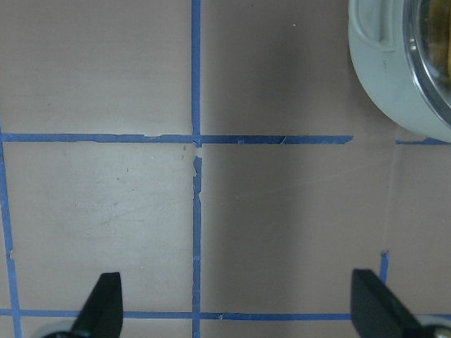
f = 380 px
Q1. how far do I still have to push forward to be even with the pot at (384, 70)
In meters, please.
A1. 0.186 m.

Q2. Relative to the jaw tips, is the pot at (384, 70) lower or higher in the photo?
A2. Higher.

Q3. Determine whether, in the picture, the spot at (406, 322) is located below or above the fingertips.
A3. Below.

